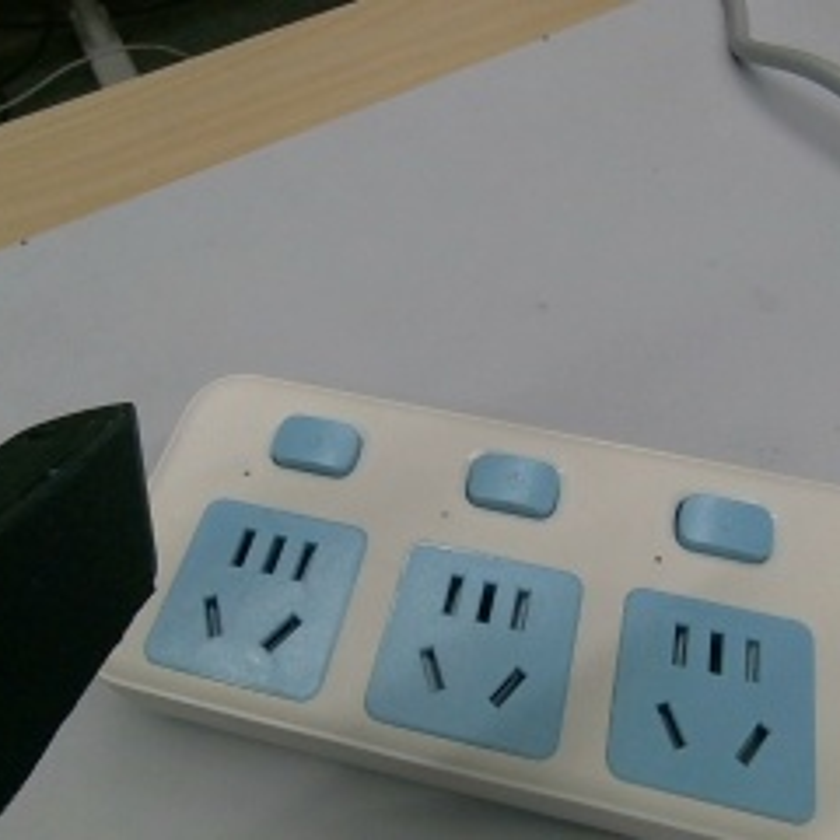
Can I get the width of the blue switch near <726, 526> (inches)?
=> 0.4 inches
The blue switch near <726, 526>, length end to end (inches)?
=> 0.7 inches
